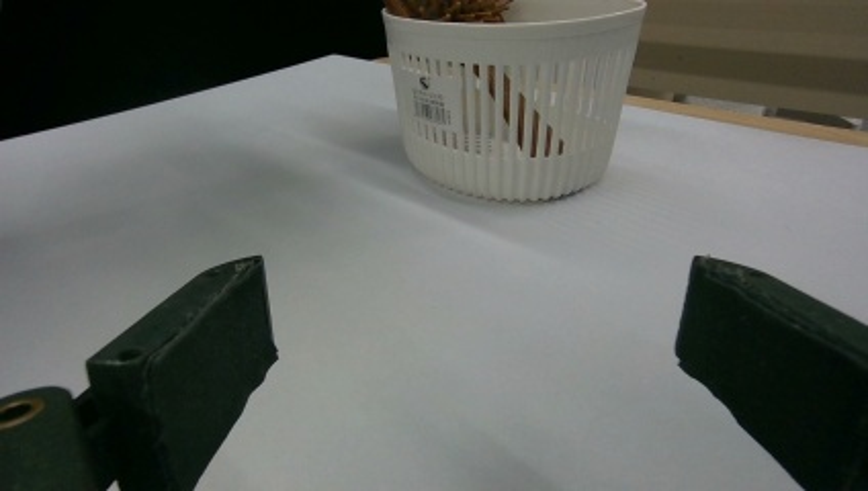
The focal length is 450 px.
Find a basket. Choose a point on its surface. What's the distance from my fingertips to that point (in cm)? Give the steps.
Where the fingertips would meet: at (468, 271), depth ≈ 11.2 cm
Basket: at (572, 131), depth ≈ 24.9 cm
Ahead = object depth - fingertip depth = 24.9 - 11.2 = 13.7 cm
Right of the fingertips ≈ 6.9 cm
Down from the fingertips ≈ -7.0 cm
Distance = sqrt(ahead^2 + right^2 + down^2) = sqrt(13.7^2 + 6.9^2 + (-7.0)^2) = 16.9 cm
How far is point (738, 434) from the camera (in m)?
0.14
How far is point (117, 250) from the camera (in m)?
0.26
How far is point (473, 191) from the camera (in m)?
0.27
